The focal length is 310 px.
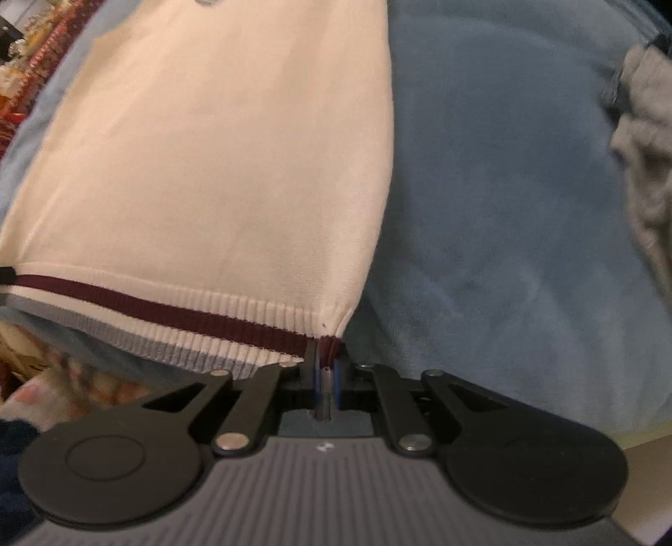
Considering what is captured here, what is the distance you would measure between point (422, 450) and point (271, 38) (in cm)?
30.0

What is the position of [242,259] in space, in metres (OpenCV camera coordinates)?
(-0.050, -0.011, 0.171)

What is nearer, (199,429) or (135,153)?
(199,429)

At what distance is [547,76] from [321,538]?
0.26m

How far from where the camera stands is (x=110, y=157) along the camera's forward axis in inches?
8.61

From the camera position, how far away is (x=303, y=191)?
0.566ft

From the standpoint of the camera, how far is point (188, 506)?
0.04m

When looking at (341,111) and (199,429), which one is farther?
(341,111)

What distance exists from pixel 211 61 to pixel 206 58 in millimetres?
13

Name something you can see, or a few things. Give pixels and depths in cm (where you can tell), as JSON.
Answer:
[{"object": "blanket", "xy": [504, 209], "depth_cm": 15.3}, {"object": "grey knitted garment", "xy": [646, 138]}]

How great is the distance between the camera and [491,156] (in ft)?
0.52

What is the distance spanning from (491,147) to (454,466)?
0.17 meters

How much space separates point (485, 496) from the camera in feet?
0.13

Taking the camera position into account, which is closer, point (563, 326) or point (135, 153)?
point (563, 326)

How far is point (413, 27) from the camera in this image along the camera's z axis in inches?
7.03

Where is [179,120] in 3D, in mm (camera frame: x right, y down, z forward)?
(-124, -130, 212)

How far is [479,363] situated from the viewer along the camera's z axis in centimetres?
15.6

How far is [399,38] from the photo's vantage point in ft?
0.59
